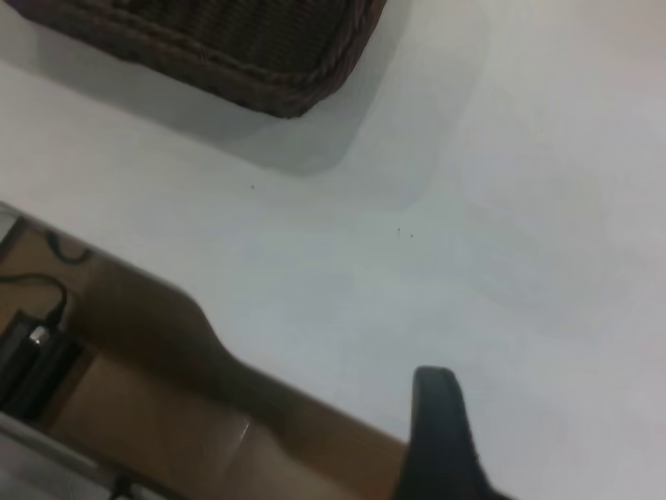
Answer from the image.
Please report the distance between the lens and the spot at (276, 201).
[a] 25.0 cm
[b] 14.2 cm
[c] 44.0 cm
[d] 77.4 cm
[c]
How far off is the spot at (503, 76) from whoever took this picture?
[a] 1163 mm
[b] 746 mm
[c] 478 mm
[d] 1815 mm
[c]
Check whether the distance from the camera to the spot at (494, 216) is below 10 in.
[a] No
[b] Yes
[a]
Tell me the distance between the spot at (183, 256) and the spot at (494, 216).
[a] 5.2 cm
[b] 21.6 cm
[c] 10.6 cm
[b]
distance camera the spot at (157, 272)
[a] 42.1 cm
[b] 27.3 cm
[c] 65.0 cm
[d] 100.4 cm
[a]
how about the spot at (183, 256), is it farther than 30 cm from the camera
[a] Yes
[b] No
[a]
